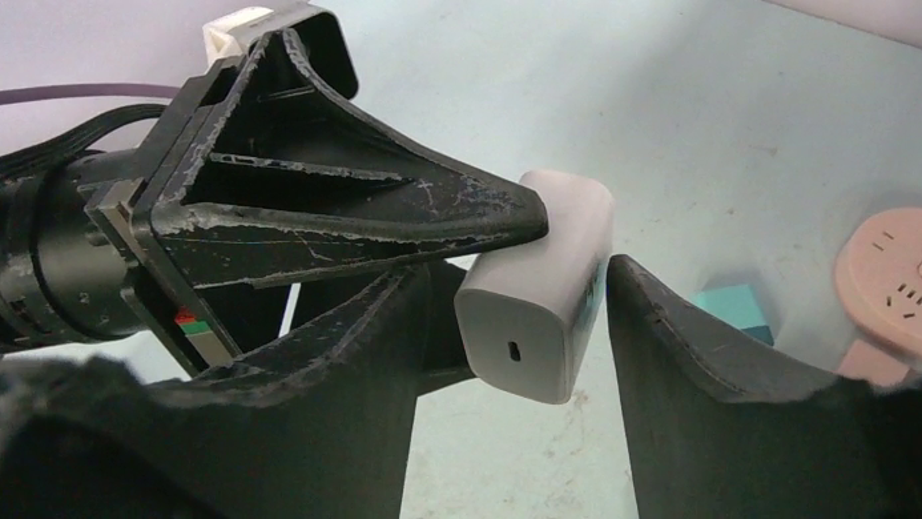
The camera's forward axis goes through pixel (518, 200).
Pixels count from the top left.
Q1. Tell me the x, y, z offset in cm from the gripper's fingertips to the white plug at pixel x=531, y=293, along camera axes x right, y up, z forward.
A1. (0.4, -0.2, -2.6)

